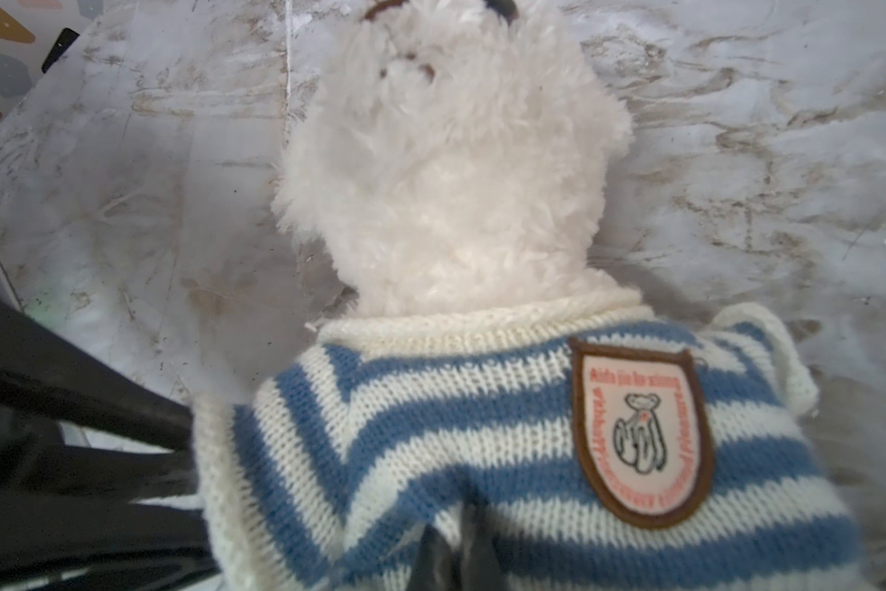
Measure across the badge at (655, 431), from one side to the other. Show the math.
True size ≈ 3.0 cm
Edge pixels: (574, 434), (709, 430)
Size in pixels = √((709 - 574)² + (434 - 430)²) = 135 px
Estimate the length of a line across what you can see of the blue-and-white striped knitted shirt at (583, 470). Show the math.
True size ≈ 13.8 cm
Edge pixels: (199, 470), (819, 470)
Size in pixels = 819 - 199 = 620 px
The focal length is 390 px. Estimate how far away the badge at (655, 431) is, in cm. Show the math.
Distance from the camera = focal length · true size / size in pixels = 390 · 3.0 / 135 = 8.7 cm
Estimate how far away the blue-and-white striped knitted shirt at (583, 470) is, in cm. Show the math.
Distance from the camera = focal length · true size / size in pixels = 390 · 13.8 / 620 = 8.7 cm
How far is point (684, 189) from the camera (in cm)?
17.2
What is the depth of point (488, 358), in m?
0.091
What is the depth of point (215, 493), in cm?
8.6
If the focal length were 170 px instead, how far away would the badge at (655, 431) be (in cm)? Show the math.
Distance from the camera = focal length · true size / size in pixels = 170 · 3.0 / 135 = 3.8 cm
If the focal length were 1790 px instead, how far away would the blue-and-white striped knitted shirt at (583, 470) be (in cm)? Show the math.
Distance from the camera = focal length · true size / size in pixels = 1790 · 13.8 / 620 = 39.8 cm
